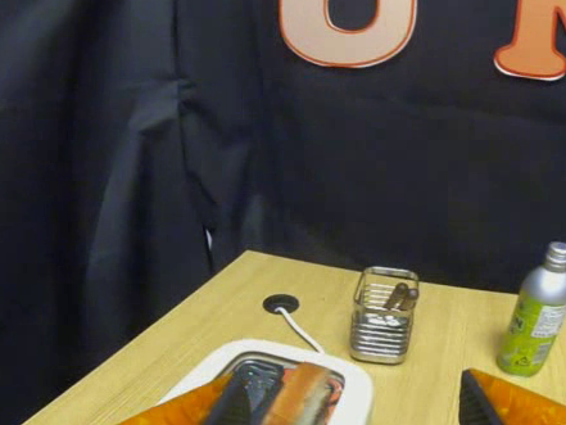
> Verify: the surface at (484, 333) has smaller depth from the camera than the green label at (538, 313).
No.
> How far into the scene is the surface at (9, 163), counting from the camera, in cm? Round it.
59 centimeters from the camera.
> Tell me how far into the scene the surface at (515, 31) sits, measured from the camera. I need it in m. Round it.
That's 0.53 meters.
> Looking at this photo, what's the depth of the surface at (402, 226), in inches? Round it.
Depth: 30 inches.
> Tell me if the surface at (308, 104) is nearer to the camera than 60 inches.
Yes.
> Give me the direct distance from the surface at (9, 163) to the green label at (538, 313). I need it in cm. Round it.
Straight line: 79 centimeters.
